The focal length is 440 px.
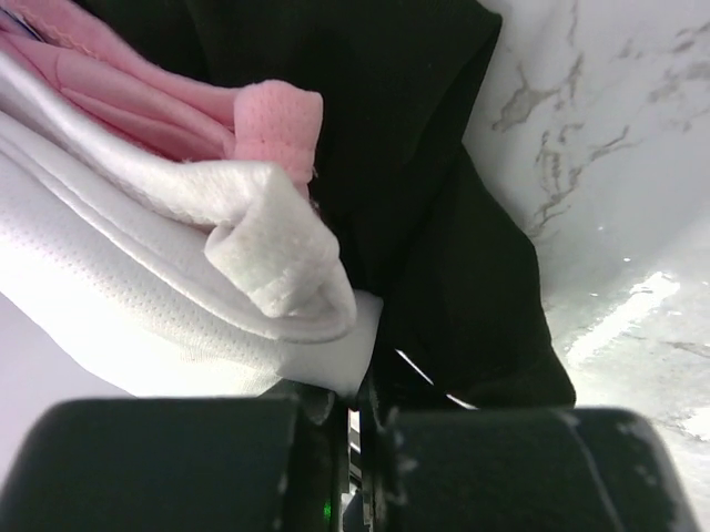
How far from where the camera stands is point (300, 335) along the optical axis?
8.5 cm

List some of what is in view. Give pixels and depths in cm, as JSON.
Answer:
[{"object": "pale pink t-shirt", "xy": [144, 100], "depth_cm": 8.5}, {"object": "white t-shirt", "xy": [166, 299], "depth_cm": 8.1}]

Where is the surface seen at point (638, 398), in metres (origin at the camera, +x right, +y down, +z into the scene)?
(0.072, 0.034, 0.112)

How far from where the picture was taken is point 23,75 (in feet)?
0.259

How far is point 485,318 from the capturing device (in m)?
0.091

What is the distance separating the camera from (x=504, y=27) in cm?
7.0

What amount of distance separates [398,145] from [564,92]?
0.095 ft

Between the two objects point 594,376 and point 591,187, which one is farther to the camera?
point 594,376

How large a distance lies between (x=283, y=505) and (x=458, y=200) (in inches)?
2.70

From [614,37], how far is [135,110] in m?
0.085

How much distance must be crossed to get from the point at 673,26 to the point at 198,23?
0.256ft

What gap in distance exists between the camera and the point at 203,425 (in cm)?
3.3

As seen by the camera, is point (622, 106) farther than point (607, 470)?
Yes

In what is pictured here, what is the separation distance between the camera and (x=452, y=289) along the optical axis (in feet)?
0.294

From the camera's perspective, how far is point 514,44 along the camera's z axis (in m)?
0.071

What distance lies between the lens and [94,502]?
0.101 feet

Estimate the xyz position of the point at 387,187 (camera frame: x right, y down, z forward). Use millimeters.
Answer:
(5, -16, 86)
